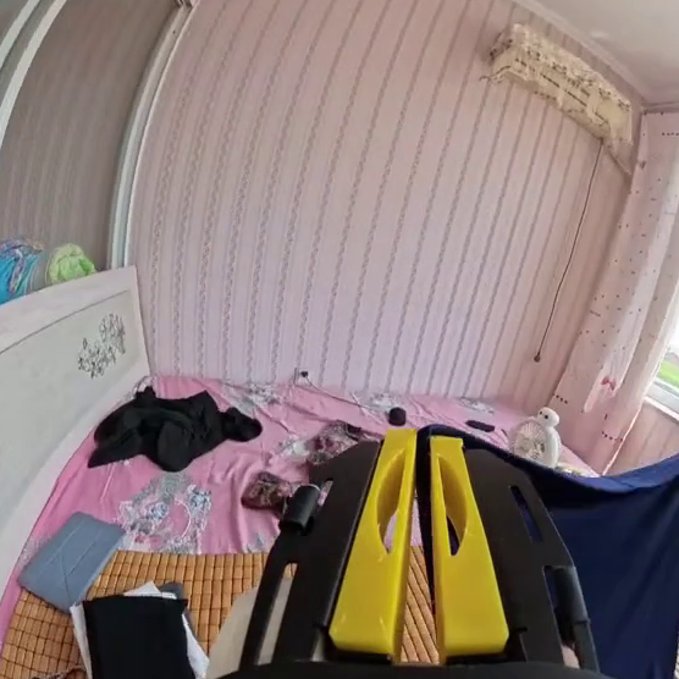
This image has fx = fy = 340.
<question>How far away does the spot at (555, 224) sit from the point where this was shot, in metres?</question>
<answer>1.800 m</answer>
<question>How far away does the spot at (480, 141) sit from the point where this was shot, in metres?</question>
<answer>1.642 m</answer>
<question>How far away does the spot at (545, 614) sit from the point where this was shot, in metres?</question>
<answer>0.043 m</answer>
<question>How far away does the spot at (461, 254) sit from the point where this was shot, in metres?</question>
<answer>1.810 m</answer>
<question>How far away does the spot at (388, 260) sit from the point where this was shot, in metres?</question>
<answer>1.785 m</answer>
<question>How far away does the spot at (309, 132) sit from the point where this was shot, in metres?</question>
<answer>1.564 m</answer>
